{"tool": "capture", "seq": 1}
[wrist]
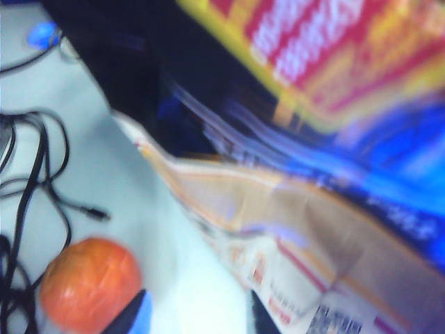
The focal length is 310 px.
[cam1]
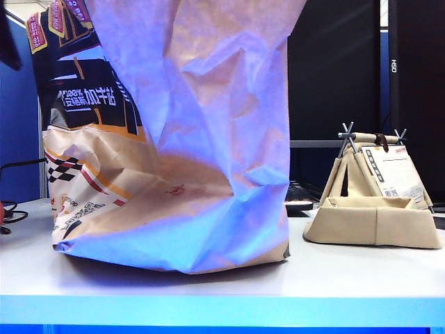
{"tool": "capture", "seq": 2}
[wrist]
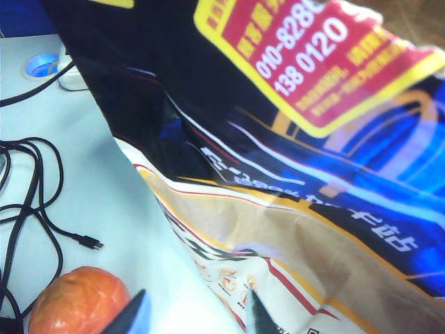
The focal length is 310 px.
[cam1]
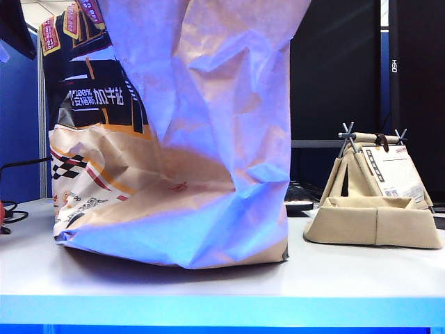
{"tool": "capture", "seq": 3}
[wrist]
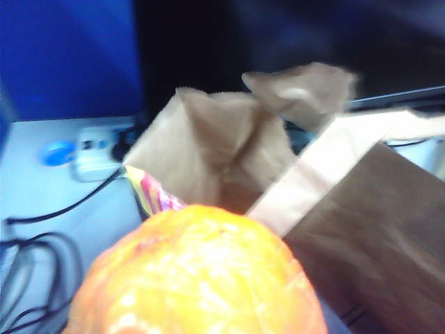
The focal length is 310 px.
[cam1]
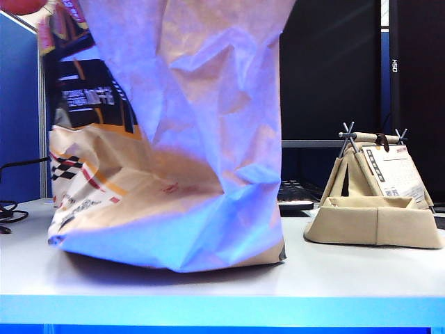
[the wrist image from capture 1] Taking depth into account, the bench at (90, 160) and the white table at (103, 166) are 19 millimeters apart.
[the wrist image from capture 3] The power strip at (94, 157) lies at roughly 503 millimeters from the camera.
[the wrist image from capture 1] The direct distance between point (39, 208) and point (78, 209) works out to 43 millimeters.
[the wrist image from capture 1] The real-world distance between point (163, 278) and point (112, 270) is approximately 71 millimeters.
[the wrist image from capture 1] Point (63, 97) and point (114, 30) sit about 321 millimeters from each other.
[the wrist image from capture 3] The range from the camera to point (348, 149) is 158 millimeters.
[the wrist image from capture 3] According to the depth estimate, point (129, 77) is 555 millimeters from the camera.
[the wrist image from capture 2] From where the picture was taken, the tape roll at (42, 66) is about 504 millimeters away.
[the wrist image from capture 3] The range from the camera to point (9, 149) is 536 millimeters.
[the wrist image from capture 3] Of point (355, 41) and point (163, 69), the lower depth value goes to point (163, 69).
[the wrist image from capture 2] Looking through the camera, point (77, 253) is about 329 millimeters away.
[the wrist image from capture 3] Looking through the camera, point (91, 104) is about 584 millimeters away.
